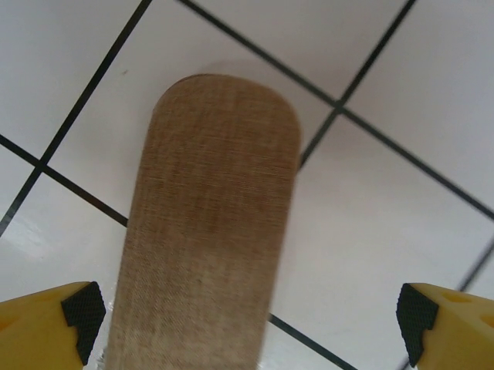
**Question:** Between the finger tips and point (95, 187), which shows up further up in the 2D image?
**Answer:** Point (95, 187)

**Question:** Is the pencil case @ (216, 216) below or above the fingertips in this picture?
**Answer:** Above

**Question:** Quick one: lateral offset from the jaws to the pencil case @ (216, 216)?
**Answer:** Left 1.2 centimetres

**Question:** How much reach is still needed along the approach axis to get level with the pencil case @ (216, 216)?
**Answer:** 2.9 centimetres

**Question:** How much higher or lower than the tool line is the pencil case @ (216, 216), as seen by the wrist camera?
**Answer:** Up 1.1 centimetres

